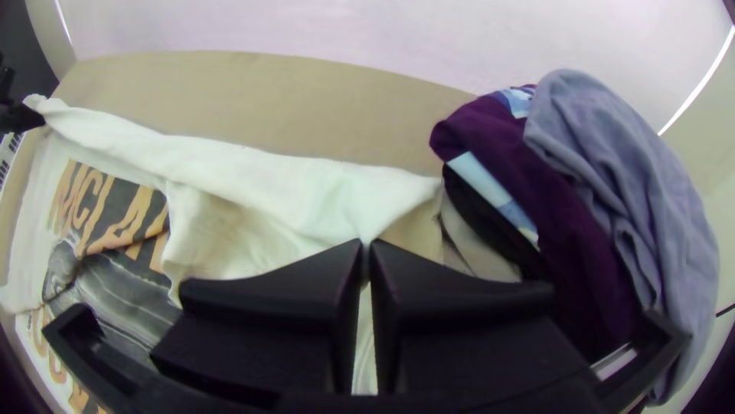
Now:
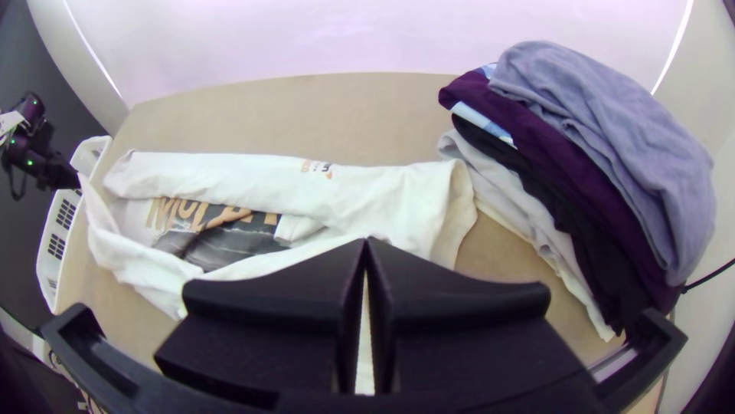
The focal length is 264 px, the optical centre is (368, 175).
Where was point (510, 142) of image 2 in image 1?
[533, 240]
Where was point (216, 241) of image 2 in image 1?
[101, 274]
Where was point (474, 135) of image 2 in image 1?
[474, 209]
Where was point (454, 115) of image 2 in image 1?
[448, 168]
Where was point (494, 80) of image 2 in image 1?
[534, 129]
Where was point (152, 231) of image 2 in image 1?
[52, 234]
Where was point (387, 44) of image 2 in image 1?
[361, 30]
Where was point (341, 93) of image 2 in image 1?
[283, 85]
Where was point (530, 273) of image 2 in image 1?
hidden
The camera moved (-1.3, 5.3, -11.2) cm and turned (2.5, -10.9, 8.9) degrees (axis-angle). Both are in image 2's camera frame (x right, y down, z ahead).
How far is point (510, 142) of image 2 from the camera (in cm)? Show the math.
In image 1: (533, 240)
Lens distortion: too large to triangulate
Depth by eye ≈ 21.0 cm
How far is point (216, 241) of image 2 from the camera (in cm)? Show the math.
In image 1: (101, 274)
Lens distortion: too large to triangulate
Depth by eye ≈ 28.7 cm
